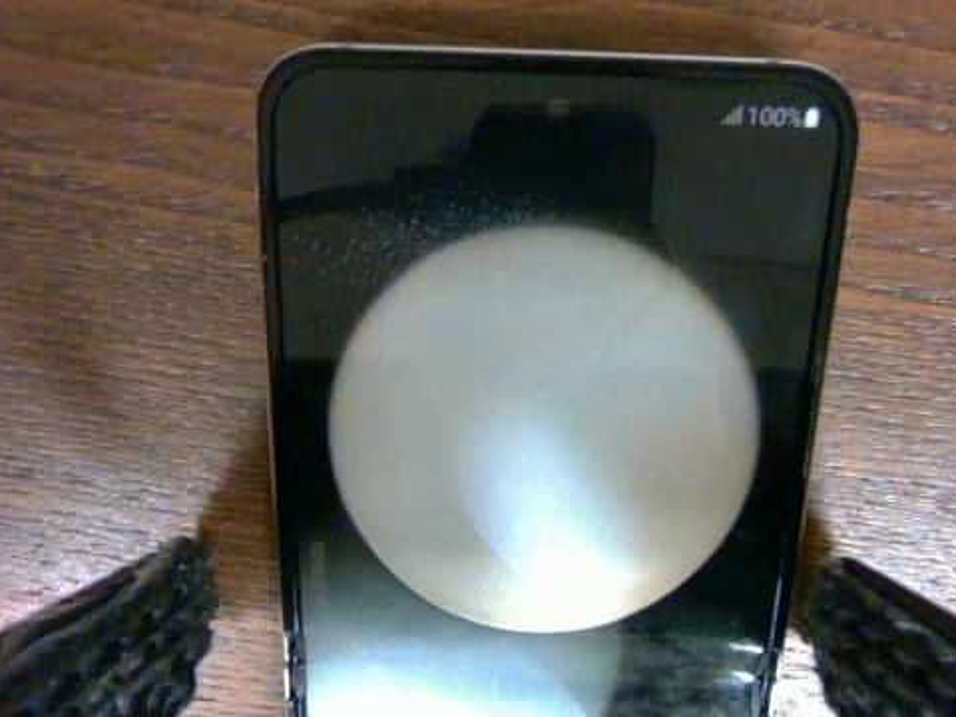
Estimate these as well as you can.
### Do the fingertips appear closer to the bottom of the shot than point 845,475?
yes

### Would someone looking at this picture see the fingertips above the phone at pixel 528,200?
no

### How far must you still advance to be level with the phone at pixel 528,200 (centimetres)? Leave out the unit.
1.1

